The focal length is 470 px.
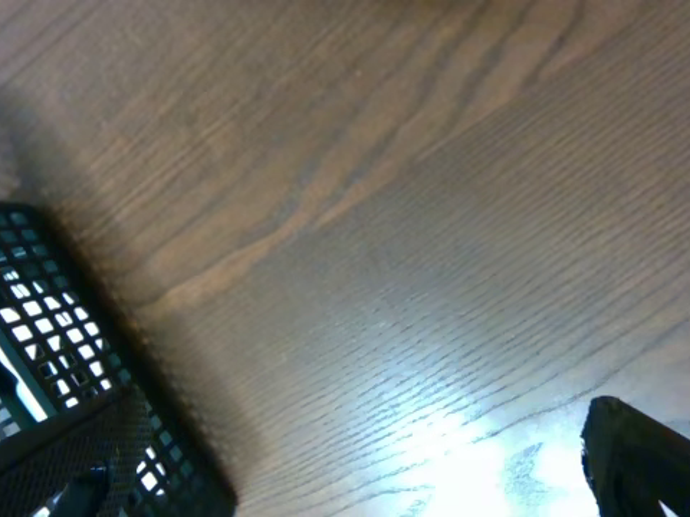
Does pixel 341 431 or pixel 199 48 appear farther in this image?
pixel 341 431

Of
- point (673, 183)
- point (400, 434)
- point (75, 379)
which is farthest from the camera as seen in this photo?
point (400, 434)

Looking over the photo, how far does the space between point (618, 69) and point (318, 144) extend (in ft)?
0.542

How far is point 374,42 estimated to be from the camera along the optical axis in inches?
10.19

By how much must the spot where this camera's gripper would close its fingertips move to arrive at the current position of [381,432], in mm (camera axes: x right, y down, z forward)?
(20, 77, 203)

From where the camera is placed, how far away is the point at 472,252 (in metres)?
0.266

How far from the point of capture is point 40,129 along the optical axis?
0.317 meters

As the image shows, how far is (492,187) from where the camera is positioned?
0.257 meters

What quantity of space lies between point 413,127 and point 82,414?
0.221 metres

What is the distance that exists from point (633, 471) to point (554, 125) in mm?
209

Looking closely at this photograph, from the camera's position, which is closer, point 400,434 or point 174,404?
point 400,434

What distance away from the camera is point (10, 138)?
32.3cm

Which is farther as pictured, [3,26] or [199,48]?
[3,26]

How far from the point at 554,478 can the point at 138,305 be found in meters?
0.290

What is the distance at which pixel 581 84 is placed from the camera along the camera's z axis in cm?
23.8

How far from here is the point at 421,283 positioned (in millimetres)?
276

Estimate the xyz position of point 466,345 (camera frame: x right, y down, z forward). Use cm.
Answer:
(7.3, 5.2, 27.6)

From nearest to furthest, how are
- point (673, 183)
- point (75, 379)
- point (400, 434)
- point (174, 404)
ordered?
point (673, 183), point (75, 379), point (400, 434), point (174, 404)

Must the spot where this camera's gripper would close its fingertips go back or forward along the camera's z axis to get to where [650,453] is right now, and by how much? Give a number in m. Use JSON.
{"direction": "back", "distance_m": 0.023}

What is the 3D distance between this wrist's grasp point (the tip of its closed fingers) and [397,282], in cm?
18.7

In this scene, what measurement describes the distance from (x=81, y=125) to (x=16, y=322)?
0.433ft

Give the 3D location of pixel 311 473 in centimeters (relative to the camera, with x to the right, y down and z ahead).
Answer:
(-2.2, 14.4, 31.4)

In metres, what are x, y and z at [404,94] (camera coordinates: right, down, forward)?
(0.034, -0.092, 0.260)

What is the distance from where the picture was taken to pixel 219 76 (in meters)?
0.283

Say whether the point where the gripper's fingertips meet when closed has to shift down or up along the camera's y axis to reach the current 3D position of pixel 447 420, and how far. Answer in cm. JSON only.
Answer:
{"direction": "down", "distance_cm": 6.6}

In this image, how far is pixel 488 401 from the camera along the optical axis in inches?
10.96
